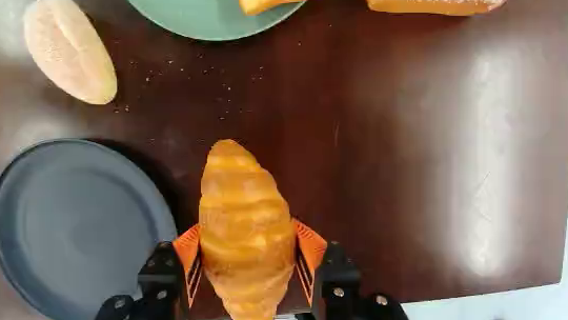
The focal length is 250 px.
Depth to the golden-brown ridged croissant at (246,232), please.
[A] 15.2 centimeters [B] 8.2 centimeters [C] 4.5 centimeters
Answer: [A] 15.2 centimeters
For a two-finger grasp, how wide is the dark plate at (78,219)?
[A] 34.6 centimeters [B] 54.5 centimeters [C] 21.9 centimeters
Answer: [C] 21.9 centimeters
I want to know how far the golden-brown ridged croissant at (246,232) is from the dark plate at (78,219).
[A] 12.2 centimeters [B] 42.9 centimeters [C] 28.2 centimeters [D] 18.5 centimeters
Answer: [C] 28.2 centimeters
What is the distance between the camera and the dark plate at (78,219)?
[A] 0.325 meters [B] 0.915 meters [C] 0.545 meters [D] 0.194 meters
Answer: [A] 0.325 meters
